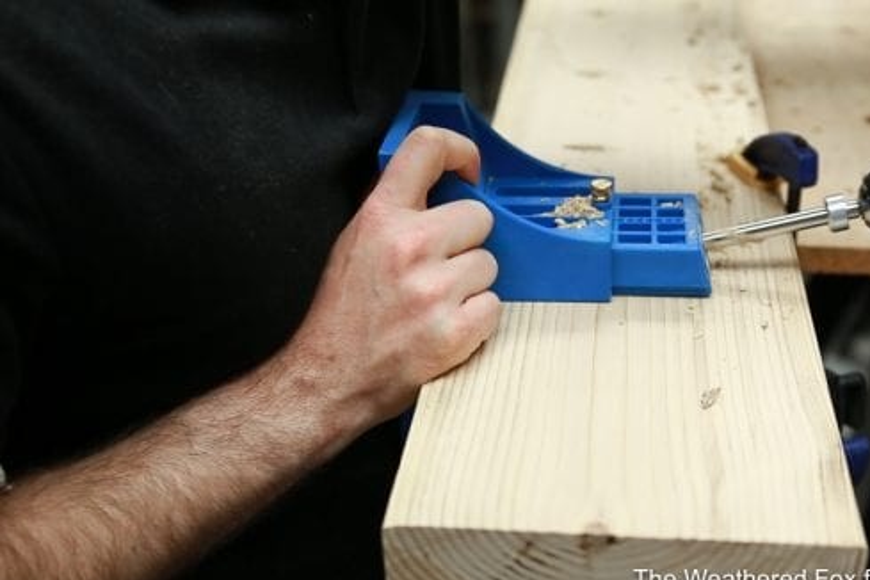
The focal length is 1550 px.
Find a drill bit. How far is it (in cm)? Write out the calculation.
Location: (790, 223)
Edges: (703, 241), (861, 207)
Size in the image = √((861 - 703)² + (241 - 207)²) = 162 px
Actual size ≈ 7.1 cm
Depth = focal length × actual size / size in the image = 1550 × 7.1 / 162 = 67.9 cm
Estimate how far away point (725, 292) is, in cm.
67.2
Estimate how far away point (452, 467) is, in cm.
57.0
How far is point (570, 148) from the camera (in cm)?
83.0
